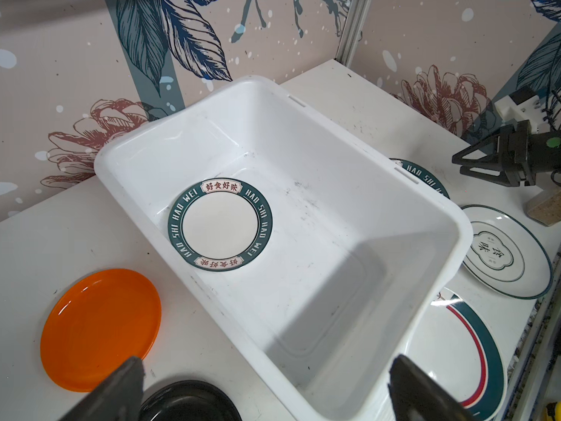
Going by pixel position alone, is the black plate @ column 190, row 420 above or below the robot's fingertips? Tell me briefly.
In the picture, the black plate @ column 190, row 420 is below the robot's fingertips.

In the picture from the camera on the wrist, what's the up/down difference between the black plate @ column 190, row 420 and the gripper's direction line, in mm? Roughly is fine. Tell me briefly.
Approximately 259 mm down.

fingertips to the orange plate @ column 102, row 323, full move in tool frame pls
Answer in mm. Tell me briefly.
You'd move 228 mm left, 196 mm down and 204 mm forward.

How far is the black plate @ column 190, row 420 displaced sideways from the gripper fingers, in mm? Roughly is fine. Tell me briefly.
Close to 90 mm left.

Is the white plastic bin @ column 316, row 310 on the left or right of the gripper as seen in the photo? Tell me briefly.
Right for the white plastic bin.

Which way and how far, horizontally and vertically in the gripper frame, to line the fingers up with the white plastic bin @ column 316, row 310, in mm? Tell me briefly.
Move the gripper 84 mm right and 209 mm down.

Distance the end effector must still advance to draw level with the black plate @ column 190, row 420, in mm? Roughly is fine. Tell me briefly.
About 118 mm.

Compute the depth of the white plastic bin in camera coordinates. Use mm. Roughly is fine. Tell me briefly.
That's 401 mm.

